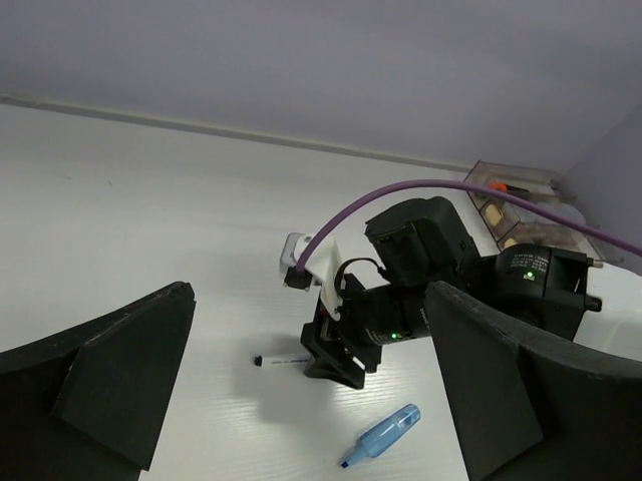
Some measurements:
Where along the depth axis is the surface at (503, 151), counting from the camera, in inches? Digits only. 34.2
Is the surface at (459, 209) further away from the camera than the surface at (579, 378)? yes
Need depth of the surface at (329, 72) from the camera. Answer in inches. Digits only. 25.7
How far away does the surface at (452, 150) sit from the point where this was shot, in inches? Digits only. 33.1
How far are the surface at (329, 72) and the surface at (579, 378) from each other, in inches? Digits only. 26.3
